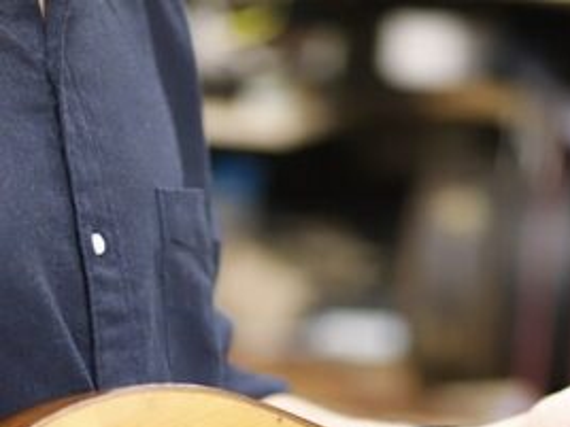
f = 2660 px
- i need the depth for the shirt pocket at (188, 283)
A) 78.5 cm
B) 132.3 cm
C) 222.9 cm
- B
